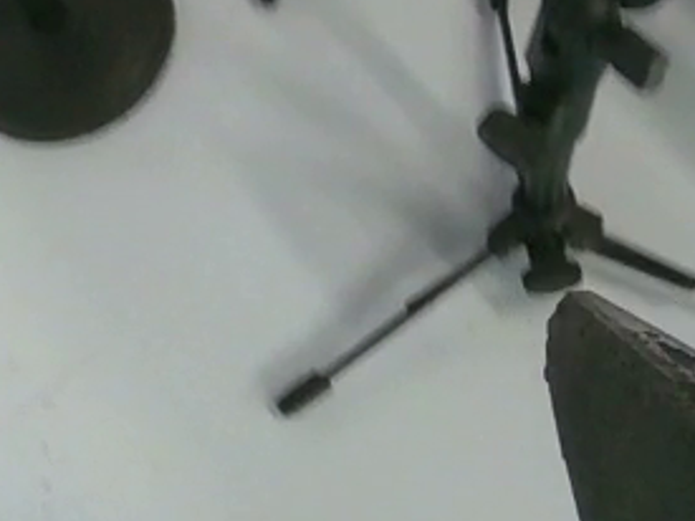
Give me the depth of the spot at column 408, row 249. Roughly 45.5 centimetres
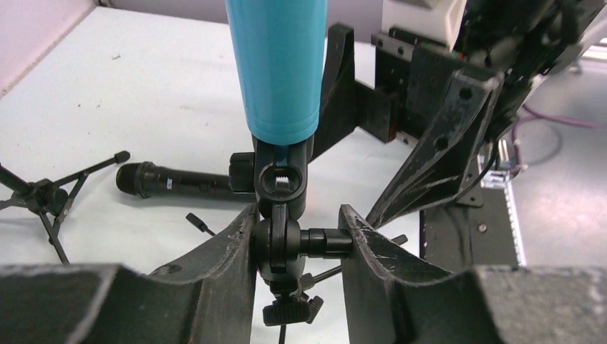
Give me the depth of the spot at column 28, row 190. Roughly 34.4 centimetres
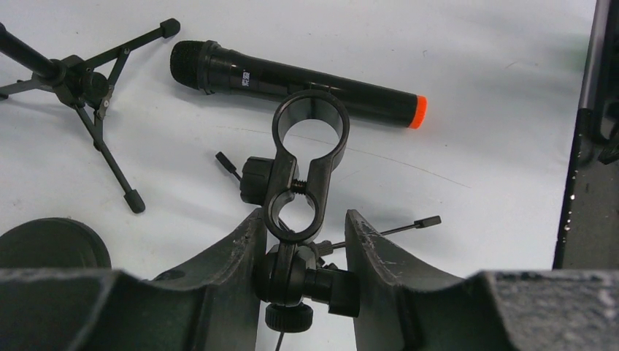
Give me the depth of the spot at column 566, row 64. Roughly 34.2 centimetres
